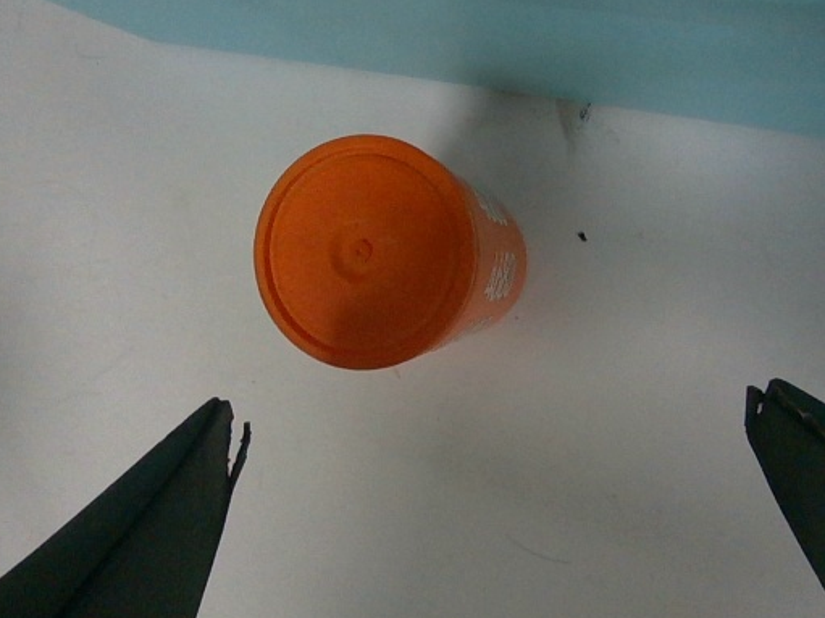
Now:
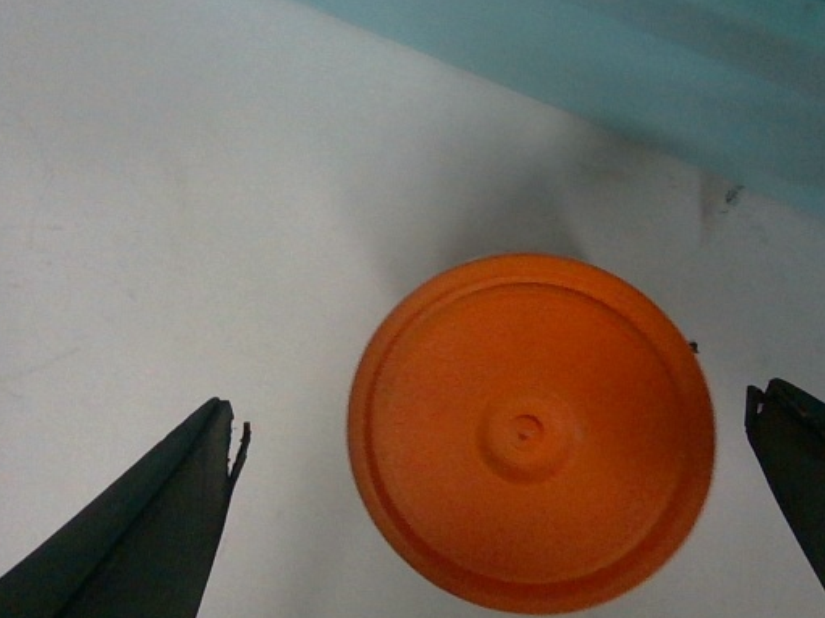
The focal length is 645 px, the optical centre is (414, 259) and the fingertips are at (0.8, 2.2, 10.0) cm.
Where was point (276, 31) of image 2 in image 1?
[237, 79]
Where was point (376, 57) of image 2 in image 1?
[309, 79]
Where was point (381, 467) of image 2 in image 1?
[281, 297]
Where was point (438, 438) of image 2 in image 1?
[309, 266]
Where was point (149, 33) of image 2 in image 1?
[148, 103]
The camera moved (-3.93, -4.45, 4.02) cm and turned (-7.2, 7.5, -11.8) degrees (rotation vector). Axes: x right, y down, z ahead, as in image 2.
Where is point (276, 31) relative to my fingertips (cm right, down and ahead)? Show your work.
Match in image 1: (237, 79)
Lens distortion: small
Without the rotation = (237, 79) rotated by (7.2, -7.5, 11.8) degrees = (186, -67)
Disparity in y = -67 - 31 = -98 px
Pixels from centre = -67 - 259 = -326 px
Depth = (focal length · move down - pixels from centre · move ahead) / disparity = (645 · (-4.45) - (-326) · 4.02) / (-98) = (-2870.25 - (-1310.52)) / (-98) = -1559.73 / (-98) = 15.9 cm
Right of the camera = (x - centre x) · depth / focal length = (276 - 414) · 15.9 / 645 = -3.4 cm
Down from the camera = (y - centre y) · depth / focal length = (31 - 259) · 15.9 / 645 = -5.6 cm
Offset = (right, down, depth) - fingertips = (-3.4, -5.6, 15.9) - (0.8, 2.2, 10.0) = (-4.2, -7.8, 5.9) cm
Between the fingers? no
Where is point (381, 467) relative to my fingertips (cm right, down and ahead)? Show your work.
Match in image 1: (281, 297)
Lens distortion: small
Without the rotation = (281, 297) rotated by (7.2, -7.5, 11.8) degrees = (193, 178)
Disparity in y = 178 - 467 = -289 px
Pixels from centre = 178 - 259 = -81 px
Depth = (focal length · move down - pixels from centre · move ahead) / disparity = (645 · (-4.45) - (-81) · 4.02) / (-289) = (-2870.25 - (-325.62)) / (-289) = -2544.63 / (-289) = 8.8 cm
Right of the camera = (x - centre x) · depth / focal length = (381 - 414) · 8.8 / 645 = -0.5 cm
Down from the camera = (y - centre y) · depth / focal length = (467 - 259) · 8.8 / 645 = 2.8 cm
Offset = (right, down, depth) - fingertips = (-0.5, 2.8, 8.8) - (0.8, 2.2, 10.0) = (-1.3, 0.6, -1.2) cm
Between the fingers? yes
